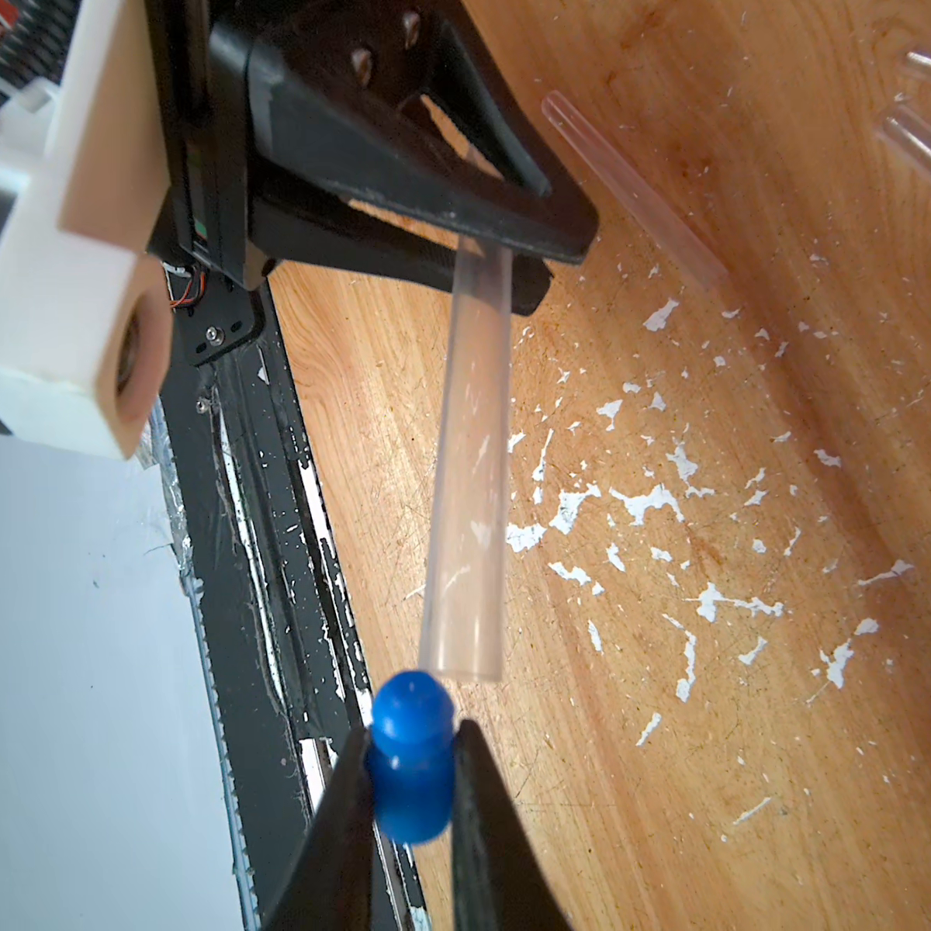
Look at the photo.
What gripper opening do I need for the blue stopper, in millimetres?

14 millimetres

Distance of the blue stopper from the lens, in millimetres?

83 millimetres

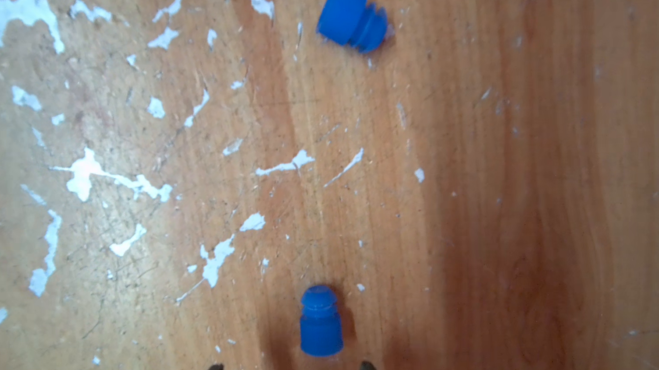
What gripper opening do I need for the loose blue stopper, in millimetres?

16 millimetres

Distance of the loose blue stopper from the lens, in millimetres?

109 millimetres

